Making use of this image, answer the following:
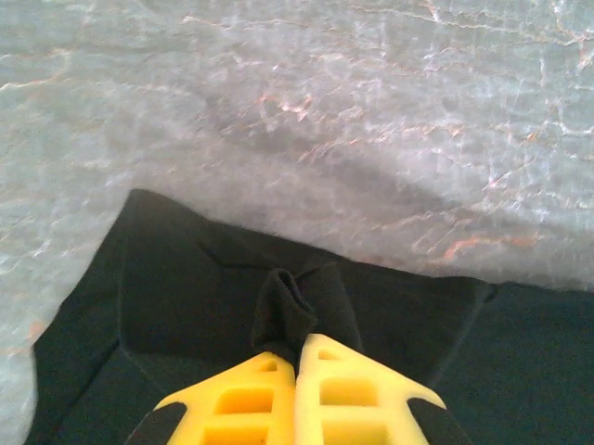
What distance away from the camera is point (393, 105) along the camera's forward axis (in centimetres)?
28.7

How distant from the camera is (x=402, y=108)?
0.288m

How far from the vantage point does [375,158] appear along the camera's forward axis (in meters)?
0.286

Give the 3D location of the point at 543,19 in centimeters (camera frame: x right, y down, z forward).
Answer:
(20.9, -17.0, 30.1)

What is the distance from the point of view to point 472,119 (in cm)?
29.5

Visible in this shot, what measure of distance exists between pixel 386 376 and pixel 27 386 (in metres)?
0.295

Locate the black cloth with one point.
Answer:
(288, 306)

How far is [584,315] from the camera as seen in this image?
29.2 centimetres

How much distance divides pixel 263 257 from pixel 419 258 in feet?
0.412

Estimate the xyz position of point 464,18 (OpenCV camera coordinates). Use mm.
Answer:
(140, -167, 293)

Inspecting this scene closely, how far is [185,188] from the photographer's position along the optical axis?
0.885 ft

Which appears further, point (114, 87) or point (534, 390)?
point (534, 390)

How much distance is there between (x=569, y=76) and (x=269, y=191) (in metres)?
0.271

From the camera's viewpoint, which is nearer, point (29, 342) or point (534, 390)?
point (29, 342)

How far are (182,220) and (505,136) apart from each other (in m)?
0.267

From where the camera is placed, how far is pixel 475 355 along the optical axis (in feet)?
0.910

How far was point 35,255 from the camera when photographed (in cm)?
25.9

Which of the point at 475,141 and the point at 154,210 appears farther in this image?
the point at 475,141
